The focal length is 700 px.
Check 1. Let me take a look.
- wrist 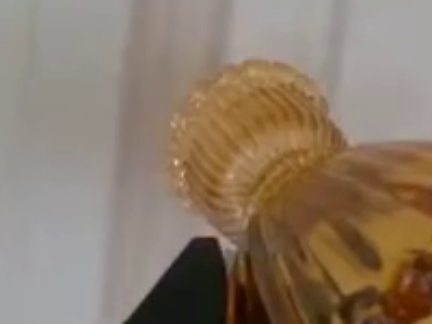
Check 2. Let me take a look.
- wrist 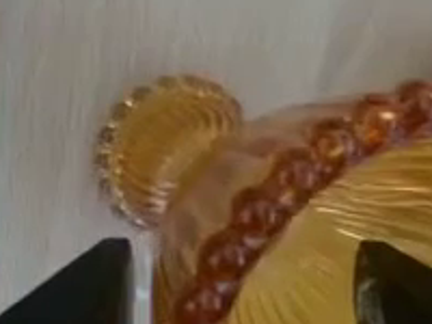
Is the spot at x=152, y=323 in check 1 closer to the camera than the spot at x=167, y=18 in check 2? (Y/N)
Y.

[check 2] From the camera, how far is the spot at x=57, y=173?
Approx. 157 mm.

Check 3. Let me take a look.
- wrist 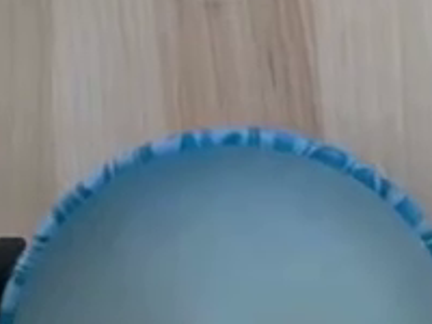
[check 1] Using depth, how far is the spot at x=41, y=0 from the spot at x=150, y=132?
Approx. 40 mm.

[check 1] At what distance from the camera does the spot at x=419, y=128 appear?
Approx. 181 mm.

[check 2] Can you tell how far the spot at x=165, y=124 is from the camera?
Approx. 158 mm.

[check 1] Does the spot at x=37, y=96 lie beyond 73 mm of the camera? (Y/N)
Y.

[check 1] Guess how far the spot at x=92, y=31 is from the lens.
Approx. 161 mm.

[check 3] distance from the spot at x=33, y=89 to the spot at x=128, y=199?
Approx. 43 mm.

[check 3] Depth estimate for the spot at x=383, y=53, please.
Approx. 118 mm.

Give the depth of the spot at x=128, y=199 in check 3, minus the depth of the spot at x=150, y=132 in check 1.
-78 mm.

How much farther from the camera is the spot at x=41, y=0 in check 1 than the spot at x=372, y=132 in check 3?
41 mm.

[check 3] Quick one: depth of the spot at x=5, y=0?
Approx. 126 mm.

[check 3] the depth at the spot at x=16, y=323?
Approx. 88 mm.

